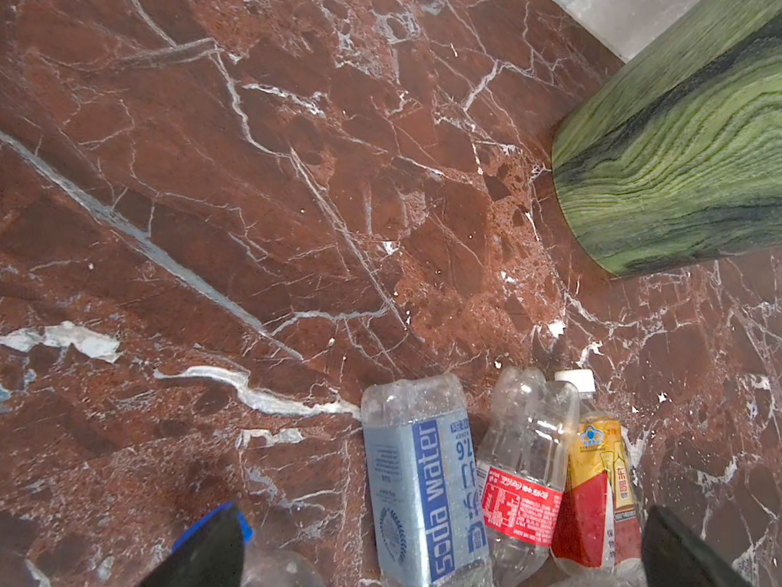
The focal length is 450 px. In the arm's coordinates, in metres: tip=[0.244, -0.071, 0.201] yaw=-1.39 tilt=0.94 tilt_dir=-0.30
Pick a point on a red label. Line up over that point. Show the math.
Red label: pixel (521, 504)
Going straight down, the gripper lands at: (251, 482)
Gap right in the image ~ 0.149 m
Gap up in the image ~ -0.015 m
Image right, in the arm's axes = (cos(yaw), sin(yaw)) = (cos(-1.39), sin(-1.39)) = (0.180, -0.984)
Image up, in the arm's axes = (-sin(yaw), cos(yaw)) = (0.984, 0.180)
Move = gap right * image right + gap up * image up = 0.149 * (0.180, -0.984) + (-0.015) * (0.984, 0.180) = (0.012, -0.149) m
New position = tip + move = (0.244, -0.071) + (0.012, -0.149) = (0.256, -0.220) m
Distance to move = sqrt(0.012**2 + (-0.149)**2) = 0.149 m
Lined up already (within 0.02 m)? 0.149 >= 0.02, so no
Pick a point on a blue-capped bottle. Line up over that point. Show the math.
Blue-capped bottle: pixel (420, 452)
Going straight down, the gripper lands at: (251, 482)
Gap right in the image ~ 0.075 m
Gap up in the image ~ 0.014 m
Image right, in the arm's axes = (cos(yaw), sin(yaw)) = (cos(-1.39), sin(-1.39)) = (0.180, -0.984)
Image up, in the arm's axes = (-sin(yaw), cos(yaw)) = (0.984, 0.180)
Move = gap right * image right + gap up * image up = 0.075 * (0.180, -0.984) + 0.014 * (0.984, 0.180) = (0.027, -0.071) m
New position = tip + move = (0.244, -0.071) + (0.027, -0.071) = (0.271, -0.142) m
Distance to move = sqrt(0.027**2 + (-0.071)**2) = 0.076 m
Lined up already (within 0.02 m)? 0.076 >= 0.02, so no
